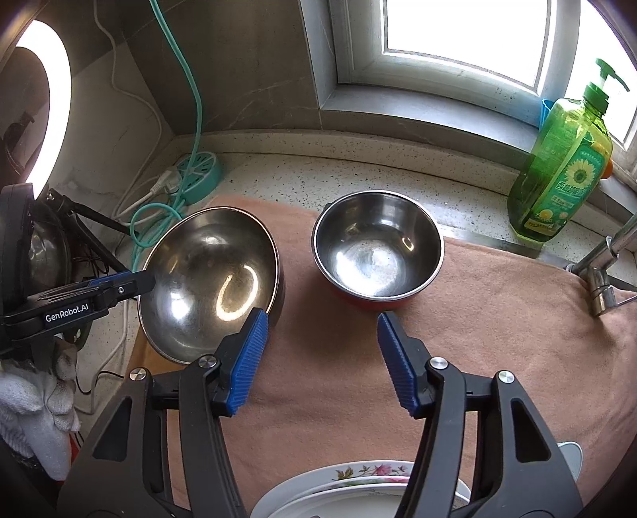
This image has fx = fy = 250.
Input: What's the z-distance of the smaller red-sided steel bowl at column 378, row 249 from the camera (mm)?
Output: Approx. 228 mm.
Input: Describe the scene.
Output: Two shiny metal bowls and some floral-rimmed white dishes rest on a pinkish-brown cloth on a counter by a window. A green pump bottle and a faucet are on the right, while a teal cable and a glowing ring light are on the left. Black gripper jaws with blue tips reach in from the bottom, and another robot arm marked GenRobot.AI is at the left.
Input: how far away is the point at column 463, row 209 from the camera in this shot
Answer in mm.
Output: Approx. 294 mm.
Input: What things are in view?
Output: Metal bowls, floral-rimmed dishes, a green pump bottle, a cloth, a faucet, a teal cable, a ring light and robot grippers.
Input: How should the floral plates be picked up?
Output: Gently, by the rim.
